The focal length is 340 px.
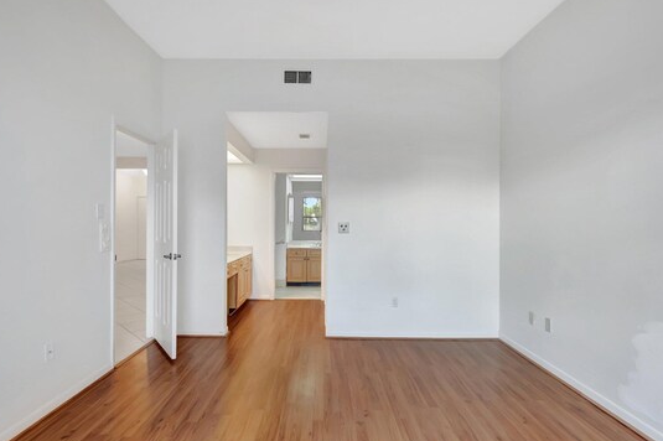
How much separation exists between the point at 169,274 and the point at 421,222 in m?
2.69

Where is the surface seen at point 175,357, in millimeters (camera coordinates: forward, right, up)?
(3072, -1466, -1283)

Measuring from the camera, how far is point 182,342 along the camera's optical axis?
352cm

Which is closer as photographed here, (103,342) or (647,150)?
(647,150)

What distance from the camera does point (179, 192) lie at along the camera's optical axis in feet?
12.0

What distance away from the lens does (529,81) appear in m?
3.29

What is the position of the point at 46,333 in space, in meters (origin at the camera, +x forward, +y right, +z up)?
(2.13, -1.88, -0.75)

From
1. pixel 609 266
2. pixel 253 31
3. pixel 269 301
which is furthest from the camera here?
pixel 269 301

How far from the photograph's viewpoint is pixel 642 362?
2182 mm

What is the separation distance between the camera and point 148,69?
3.37 metres

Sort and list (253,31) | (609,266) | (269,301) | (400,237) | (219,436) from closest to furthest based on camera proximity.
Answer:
(219,436)
(609,266)
(253,31)
(400,237)
(269,301)

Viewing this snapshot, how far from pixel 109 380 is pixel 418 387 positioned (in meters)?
2.47

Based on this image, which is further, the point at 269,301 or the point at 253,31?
the point at 269,301

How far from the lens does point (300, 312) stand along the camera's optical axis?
474 cm

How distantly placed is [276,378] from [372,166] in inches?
91.4

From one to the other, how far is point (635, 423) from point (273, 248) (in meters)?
4.52

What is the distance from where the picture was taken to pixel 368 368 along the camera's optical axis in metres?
2.98

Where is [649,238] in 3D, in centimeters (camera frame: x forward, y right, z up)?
(215, 195, -11)

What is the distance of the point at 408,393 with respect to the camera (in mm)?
2557

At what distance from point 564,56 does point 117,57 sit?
376 cm

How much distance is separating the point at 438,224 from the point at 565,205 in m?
1.21

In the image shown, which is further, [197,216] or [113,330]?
[197,216]

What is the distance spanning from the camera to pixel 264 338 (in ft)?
12.0
